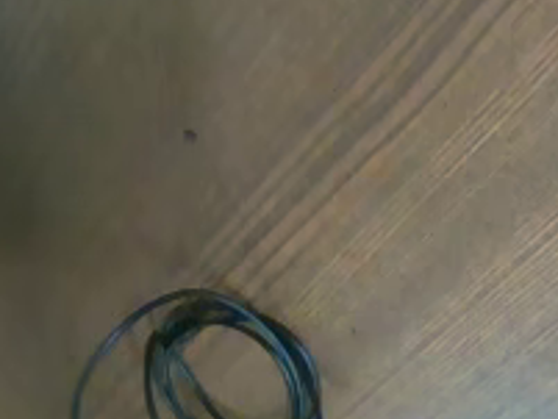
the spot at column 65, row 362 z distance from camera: 52.9 centimeters
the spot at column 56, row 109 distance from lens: 46.8 centimeters
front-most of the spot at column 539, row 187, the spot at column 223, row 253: the spot at column 539, row 187
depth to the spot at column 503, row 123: 35.8 centimeters
